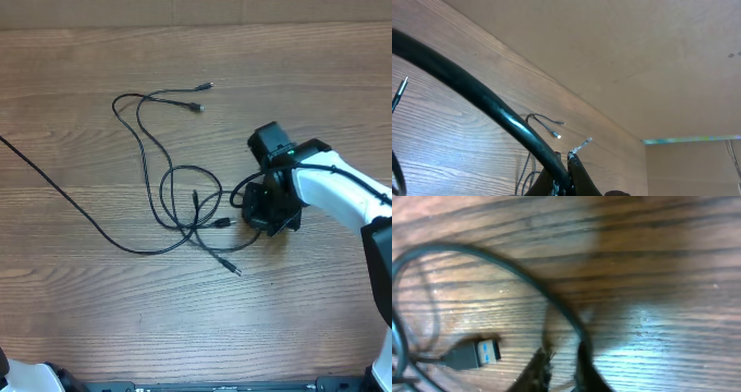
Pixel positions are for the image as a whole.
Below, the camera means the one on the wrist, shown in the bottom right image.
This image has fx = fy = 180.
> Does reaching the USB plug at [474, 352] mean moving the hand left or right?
left
